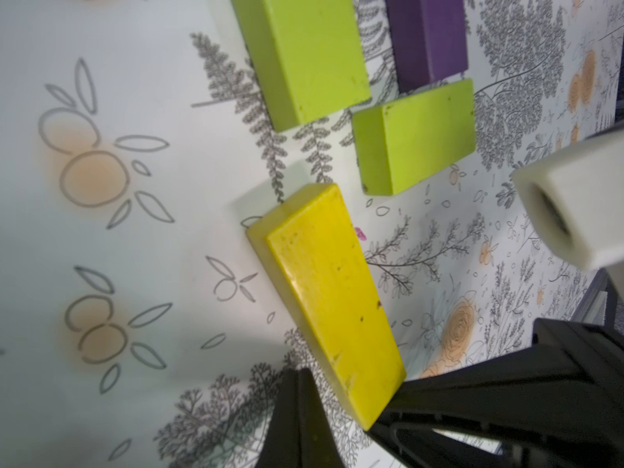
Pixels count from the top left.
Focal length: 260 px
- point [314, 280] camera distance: 3 in
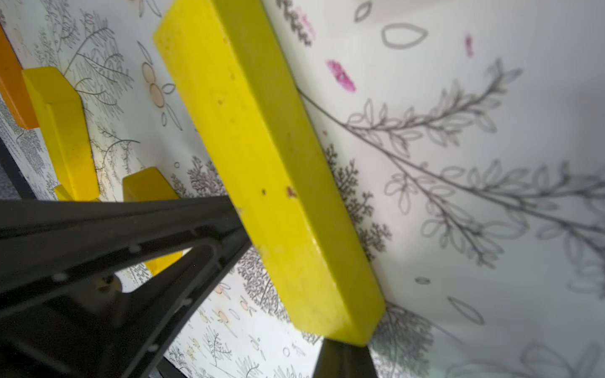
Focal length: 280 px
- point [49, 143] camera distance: 8 in
